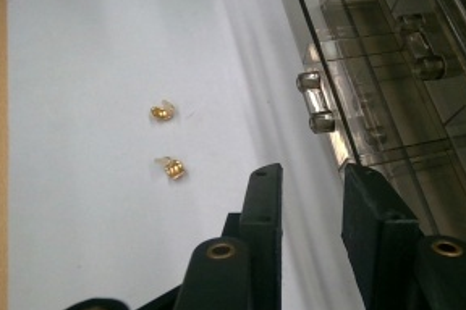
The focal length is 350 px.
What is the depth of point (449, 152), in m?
0.17
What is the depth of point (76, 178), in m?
0.21
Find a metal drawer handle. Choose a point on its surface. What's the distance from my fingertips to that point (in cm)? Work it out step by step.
Where the fingertips would meet: pixel (311, 188), depth ≈ 11.2 cm
Metal drawer handle: pixel (321, 120), depth ≈ 17.3 cm
Ahead = object depth - fingertip depth = 17.3 - 11.2 = 6.1 cm
Right of the fingertips ≈ 0.9 cm
Down from the fingertips ≈ -3.0 cm
Straight-line distance = √(ahead² + right² + down²) = √(6.1² + 0.9² + (-3.0)²) = 6.9 cm
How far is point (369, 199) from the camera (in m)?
0.08
